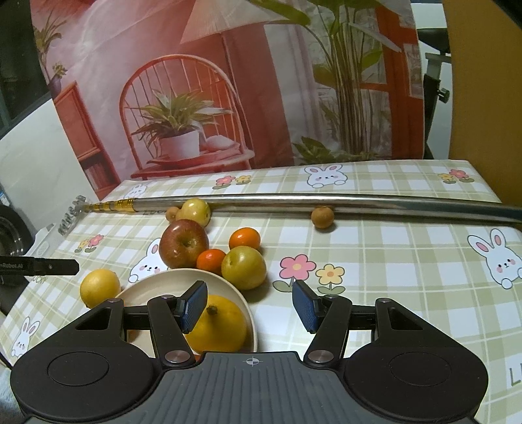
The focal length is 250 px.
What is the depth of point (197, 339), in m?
0.174
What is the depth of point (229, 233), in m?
0.359
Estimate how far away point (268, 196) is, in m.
0.358
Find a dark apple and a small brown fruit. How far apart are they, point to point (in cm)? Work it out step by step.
Dark apple: at (183, 239), depth ≈ 28.9 cm
Small brown fruit: at (321, 215), depth ≈ 30.5 cm
Gap across the image ≈ 17.4 cm
Depth gap = 30.5 - 28.9 = 1.6 cm
Total distance = √(gap across the image² + depth gap²) = √(17.4² + 1.6²) = 17.5 cm
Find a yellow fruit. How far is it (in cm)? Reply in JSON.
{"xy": [100, 284], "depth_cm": 26.5}
